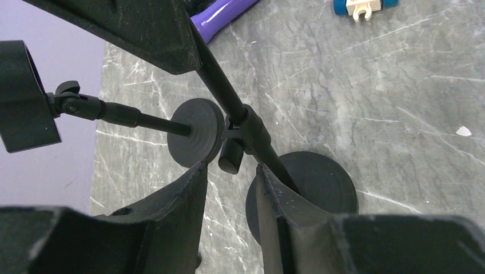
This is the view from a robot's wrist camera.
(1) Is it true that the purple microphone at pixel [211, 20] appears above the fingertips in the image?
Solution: yes
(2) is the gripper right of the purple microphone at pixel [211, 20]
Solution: yes
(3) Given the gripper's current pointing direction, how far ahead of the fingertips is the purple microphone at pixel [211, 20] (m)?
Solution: roughly 0.290 m
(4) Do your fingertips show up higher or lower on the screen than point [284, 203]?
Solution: higher
